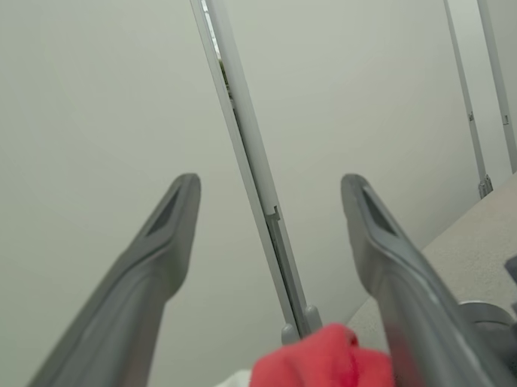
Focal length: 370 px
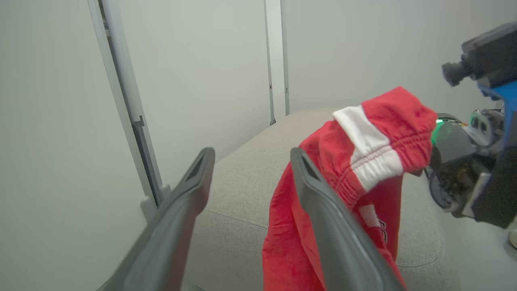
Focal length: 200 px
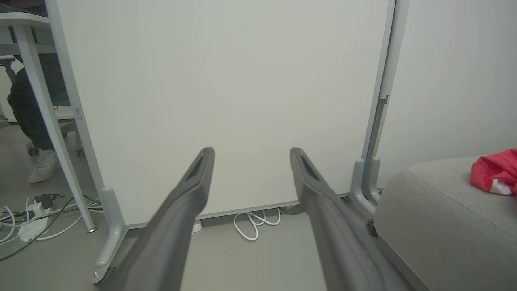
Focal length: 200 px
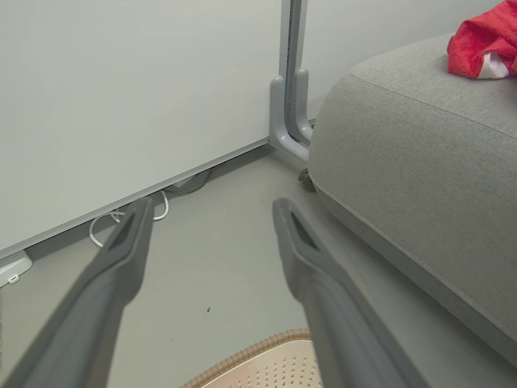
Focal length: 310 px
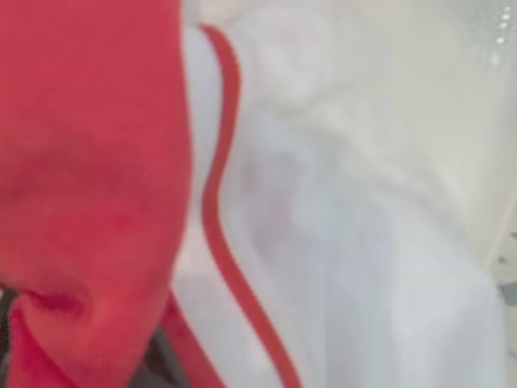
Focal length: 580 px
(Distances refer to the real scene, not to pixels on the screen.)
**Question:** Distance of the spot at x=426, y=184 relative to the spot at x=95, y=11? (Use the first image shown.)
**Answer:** 41.3 inches

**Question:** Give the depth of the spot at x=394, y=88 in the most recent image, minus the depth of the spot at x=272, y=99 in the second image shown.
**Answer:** -52.4 inches

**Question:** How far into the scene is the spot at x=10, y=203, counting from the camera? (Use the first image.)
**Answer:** 21.5 inches

